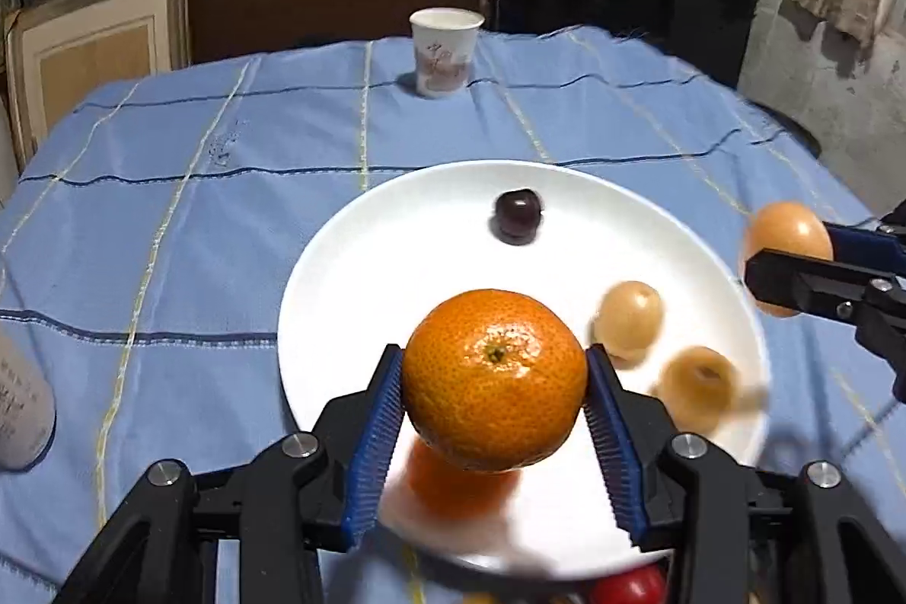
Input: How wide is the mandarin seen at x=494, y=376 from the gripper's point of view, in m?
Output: 0.043 m
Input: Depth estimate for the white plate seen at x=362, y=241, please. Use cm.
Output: 26.4 cm
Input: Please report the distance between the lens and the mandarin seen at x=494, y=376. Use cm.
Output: 9.8 cm
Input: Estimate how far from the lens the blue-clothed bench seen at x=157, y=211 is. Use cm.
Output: 29.5 cm
